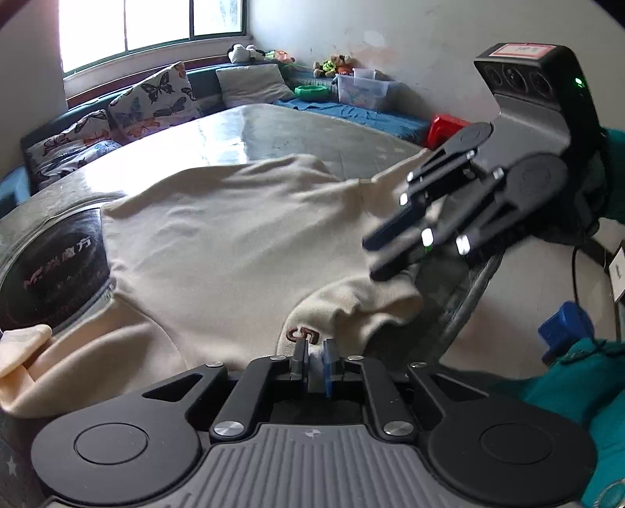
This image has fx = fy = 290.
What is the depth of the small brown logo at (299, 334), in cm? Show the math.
Real size ≈ 2.0 cm
Edges: (286, 332), (319, 337)
Apparent size = sqrt((319 - 286)^2 + (337 - 332)^2) = 33 px
Distance from the camera = focal length * real size / apparent size = 290 * 2.0 / 33 = 17.6 cm
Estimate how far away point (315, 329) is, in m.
0.17
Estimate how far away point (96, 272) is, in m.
0.23
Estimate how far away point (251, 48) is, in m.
1.94
